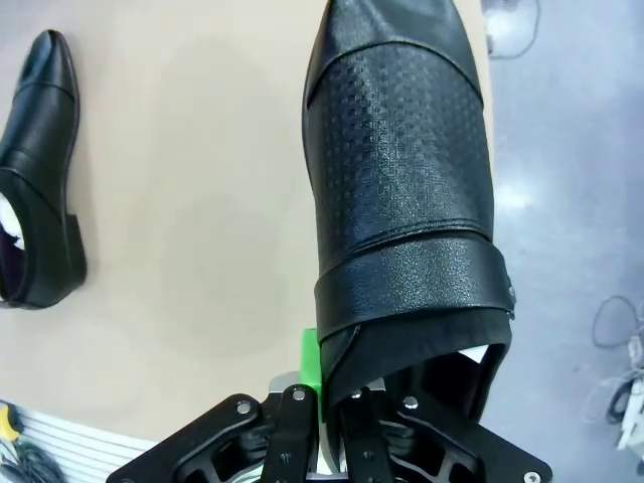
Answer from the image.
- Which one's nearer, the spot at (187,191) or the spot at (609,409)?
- The spot at (187,191).
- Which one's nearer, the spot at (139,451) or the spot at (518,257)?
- The spot at (139,451).
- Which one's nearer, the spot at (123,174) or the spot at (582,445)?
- The spot at (123,174).
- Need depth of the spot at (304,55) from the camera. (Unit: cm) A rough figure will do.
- 27 centimetres.
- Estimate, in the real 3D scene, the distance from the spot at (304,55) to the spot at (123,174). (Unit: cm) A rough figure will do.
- 19 centimetres.
